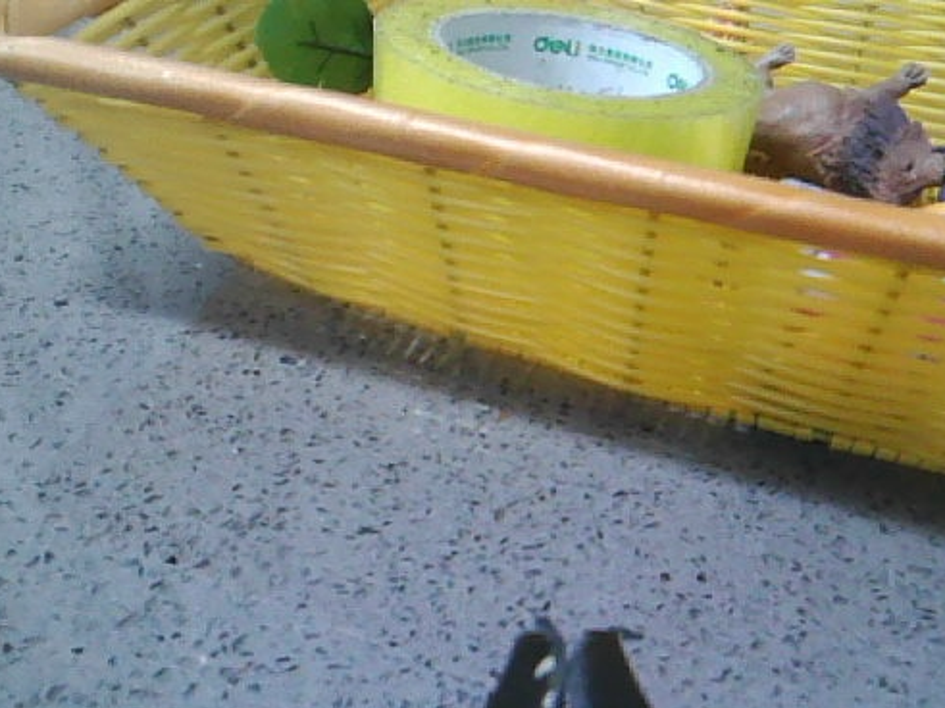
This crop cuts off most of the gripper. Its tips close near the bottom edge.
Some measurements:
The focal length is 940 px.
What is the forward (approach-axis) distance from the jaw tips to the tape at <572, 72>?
Along the gripper's pointing direction, the tape at <572, 72> lies ahead of the fingertips by 23.0 cm.
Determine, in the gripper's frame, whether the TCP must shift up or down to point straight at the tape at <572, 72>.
To aim directly at the tape at <572, 72>, the end effector must shift, in its own frame, up.
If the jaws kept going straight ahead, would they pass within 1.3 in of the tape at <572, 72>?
No
